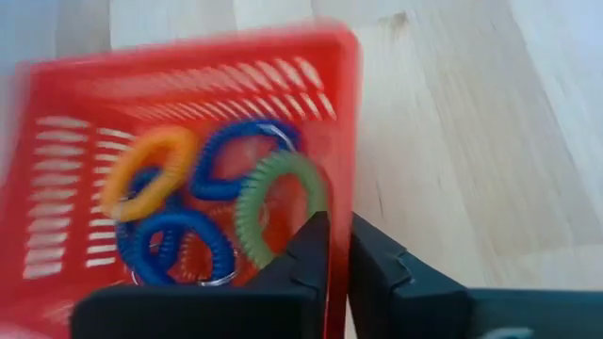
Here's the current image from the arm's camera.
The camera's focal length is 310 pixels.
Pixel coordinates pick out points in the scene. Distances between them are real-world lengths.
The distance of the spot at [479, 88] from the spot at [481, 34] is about 28 mm.
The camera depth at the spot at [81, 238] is 154 mm.
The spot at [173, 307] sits 35 mm from the camera.
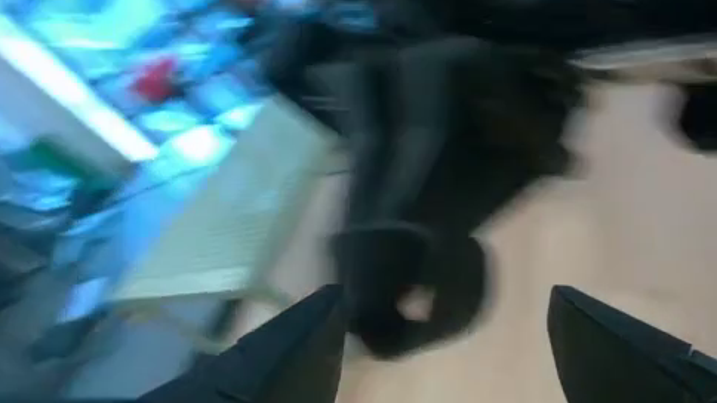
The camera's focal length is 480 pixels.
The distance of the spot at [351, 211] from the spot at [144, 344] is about 2707 mm.
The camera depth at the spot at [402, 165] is 129 mm.
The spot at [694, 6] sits 97 mm from the camera.
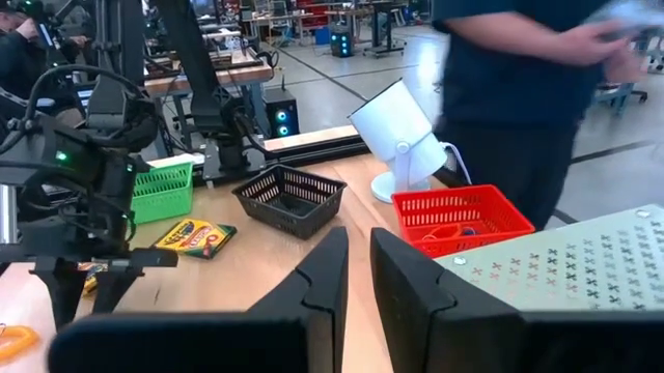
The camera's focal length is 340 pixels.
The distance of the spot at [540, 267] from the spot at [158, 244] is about 490 mm.
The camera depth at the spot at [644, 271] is 225 mm.
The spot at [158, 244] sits 506 mm from the camera.
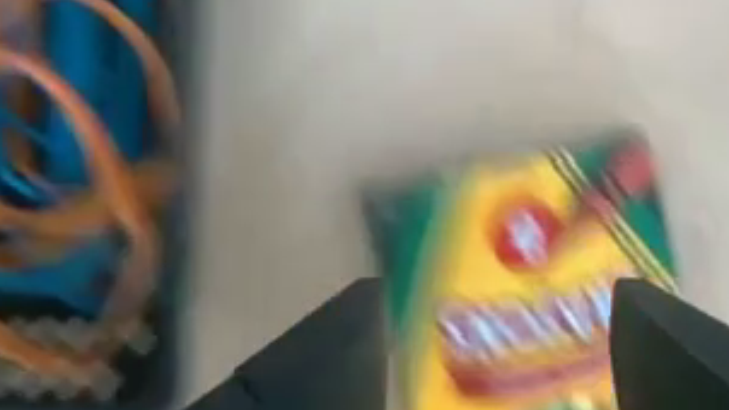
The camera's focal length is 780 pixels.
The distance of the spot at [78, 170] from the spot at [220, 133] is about 44 mm.
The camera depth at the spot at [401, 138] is 199 mm.
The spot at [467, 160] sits 199 mm from the camera.
